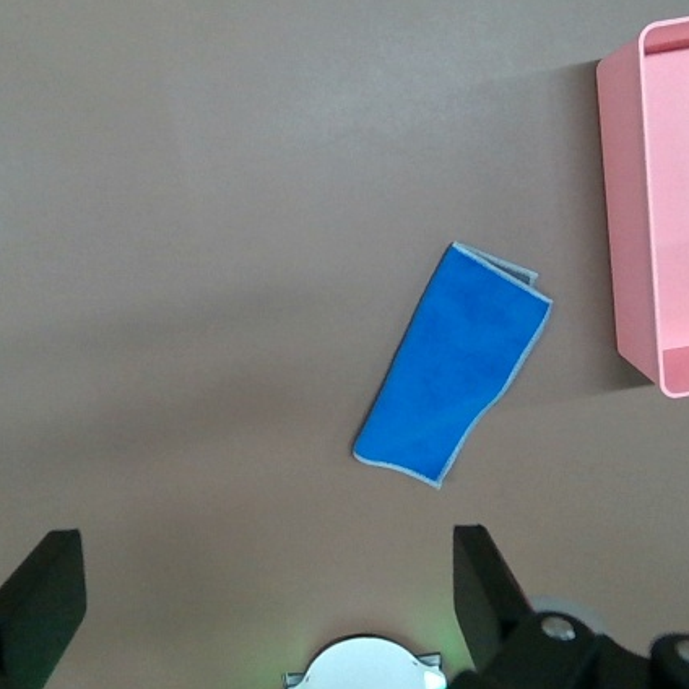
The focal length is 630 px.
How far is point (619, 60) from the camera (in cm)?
54.2
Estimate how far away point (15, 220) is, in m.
0.633
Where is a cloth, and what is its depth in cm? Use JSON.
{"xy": [452, 364], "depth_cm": 65.0}
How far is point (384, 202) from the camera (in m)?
0.628
